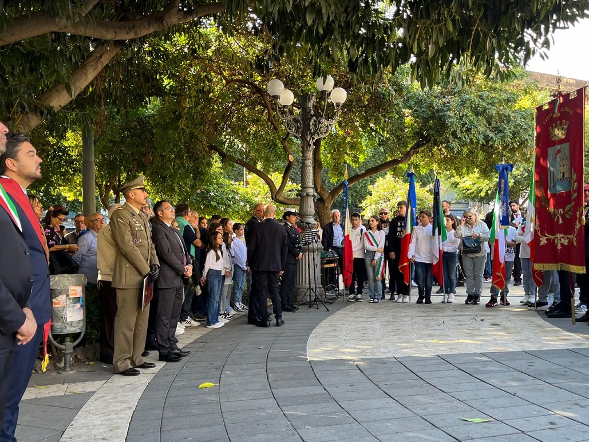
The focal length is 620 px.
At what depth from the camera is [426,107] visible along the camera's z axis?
18820 mm

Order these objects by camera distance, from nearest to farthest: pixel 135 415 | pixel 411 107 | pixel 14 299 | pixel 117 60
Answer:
pixel 14 299, pixel 135 415, pixel 117 60, pixel 411 107

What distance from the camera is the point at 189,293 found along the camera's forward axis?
34.3ft

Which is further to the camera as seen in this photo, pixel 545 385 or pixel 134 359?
pixel 134 359

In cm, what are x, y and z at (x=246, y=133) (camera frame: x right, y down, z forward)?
(-152, -280, 1997)

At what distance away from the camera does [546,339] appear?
26.8 ft

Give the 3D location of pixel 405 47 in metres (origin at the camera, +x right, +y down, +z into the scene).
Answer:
(1.25, -1.96, 7.16)

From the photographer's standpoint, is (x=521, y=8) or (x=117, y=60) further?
(x=117, y=60)

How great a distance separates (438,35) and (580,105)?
3.44 metres

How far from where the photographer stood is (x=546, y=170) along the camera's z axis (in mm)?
9888

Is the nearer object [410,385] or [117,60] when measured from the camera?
[410,385]

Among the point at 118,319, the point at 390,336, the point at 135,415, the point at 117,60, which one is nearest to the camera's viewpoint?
the point at 135,415

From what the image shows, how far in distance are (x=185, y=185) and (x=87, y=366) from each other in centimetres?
1321

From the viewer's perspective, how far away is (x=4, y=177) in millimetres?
4014

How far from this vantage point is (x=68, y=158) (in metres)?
20.3

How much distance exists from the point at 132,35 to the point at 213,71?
30.5 feet

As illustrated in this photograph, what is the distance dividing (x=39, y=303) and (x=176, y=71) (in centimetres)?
1306

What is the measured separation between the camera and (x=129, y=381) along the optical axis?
6.36 m

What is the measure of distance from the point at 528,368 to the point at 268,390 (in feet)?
9.05

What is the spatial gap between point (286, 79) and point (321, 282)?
5664 mm

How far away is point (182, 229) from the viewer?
10.2 metres

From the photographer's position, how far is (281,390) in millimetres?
5781

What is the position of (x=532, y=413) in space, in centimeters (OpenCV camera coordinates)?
(187, 151, 495)
